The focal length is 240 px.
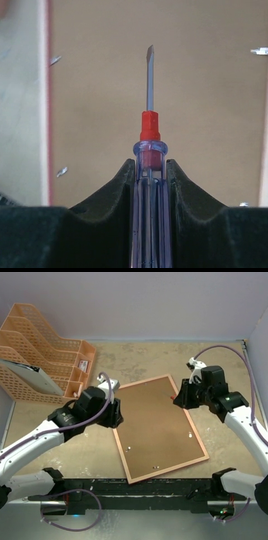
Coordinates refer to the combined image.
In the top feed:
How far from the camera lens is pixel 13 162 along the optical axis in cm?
45.4

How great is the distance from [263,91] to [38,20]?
35.3 cm

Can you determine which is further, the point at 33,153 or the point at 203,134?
the point at 33,153

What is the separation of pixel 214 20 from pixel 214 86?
7.6cm

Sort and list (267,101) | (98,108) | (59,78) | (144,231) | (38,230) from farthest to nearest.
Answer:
(59,78) → (98,108) → (267,101) → (144,231) → (38,230)

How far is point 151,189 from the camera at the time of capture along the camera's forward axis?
0.396 ft

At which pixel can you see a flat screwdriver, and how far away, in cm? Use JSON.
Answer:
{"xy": [149, 120], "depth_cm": 15.2}

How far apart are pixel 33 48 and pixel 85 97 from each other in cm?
13.3

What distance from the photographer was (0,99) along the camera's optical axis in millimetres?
452

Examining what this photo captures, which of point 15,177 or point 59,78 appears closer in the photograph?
point 59,78

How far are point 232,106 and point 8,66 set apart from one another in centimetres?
37.8

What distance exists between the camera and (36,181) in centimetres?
43.3

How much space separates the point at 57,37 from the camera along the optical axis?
0.383m

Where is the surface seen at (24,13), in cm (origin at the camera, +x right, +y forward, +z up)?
(-17.6, 40.9, 19.6)

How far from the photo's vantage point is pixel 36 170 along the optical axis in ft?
1.414

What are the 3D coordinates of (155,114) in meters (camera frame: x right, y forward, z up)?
(0.014, 0.156, 0.013)

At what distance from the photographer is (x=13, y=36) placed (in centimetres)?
42.5

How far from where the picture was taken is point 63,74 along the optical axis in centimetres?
37.8
